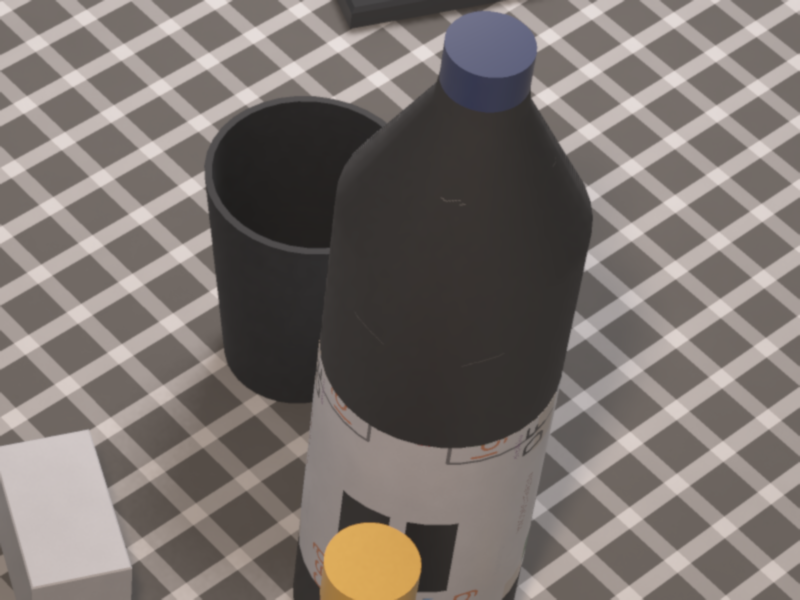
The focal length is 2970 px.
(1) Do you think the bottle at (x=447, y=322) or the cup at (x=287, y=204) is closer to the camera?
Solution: the bottle
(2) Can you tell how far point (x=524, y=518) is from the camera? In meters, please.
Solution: 1.11 m
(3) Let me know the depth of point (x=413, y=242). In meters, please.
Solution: 0.98 m
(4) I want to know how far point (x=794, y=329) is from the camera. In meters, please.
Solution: 1.29 m
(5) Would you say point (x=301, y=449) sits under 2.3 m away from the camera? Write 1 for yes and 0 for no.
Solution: 1
